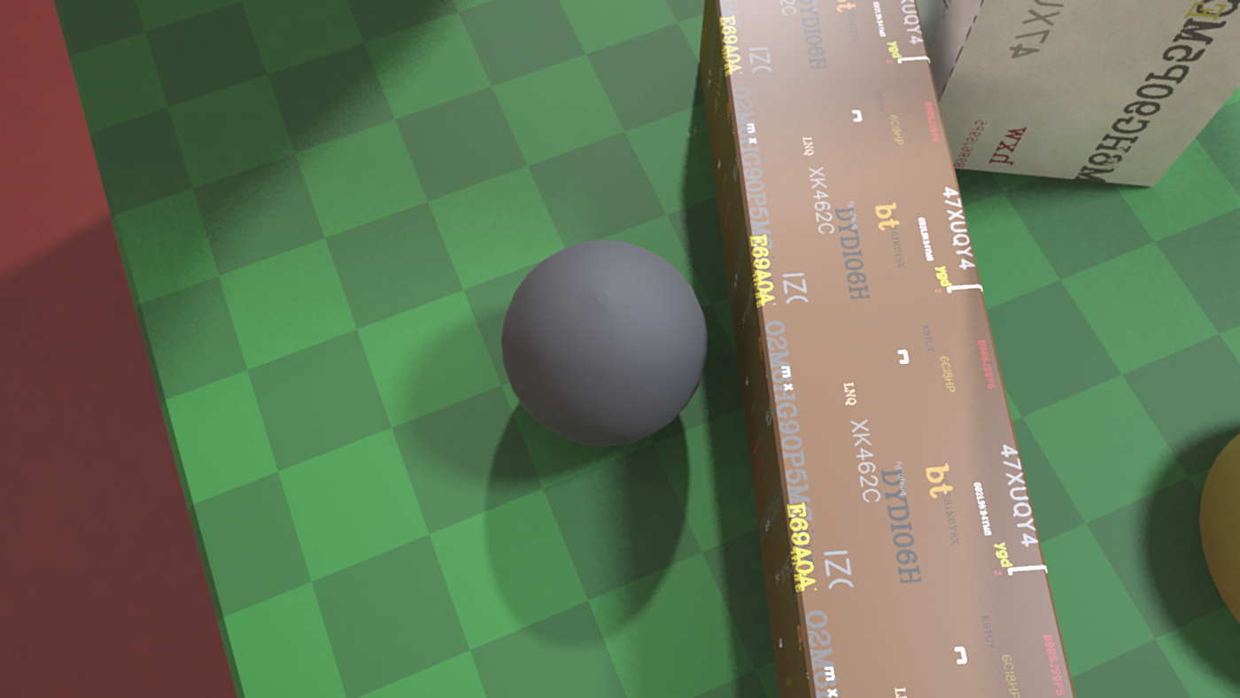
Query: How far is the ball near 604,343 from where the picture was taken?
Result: 0.201 m
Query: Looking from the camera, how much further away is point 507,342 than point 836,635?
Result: 0.032 m
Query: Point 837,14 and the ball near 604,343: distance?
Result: 0.094 m
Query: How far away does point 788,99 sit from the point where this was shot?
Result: 0.226 m
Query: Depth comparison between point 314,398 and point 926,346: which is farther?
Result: point 314,398
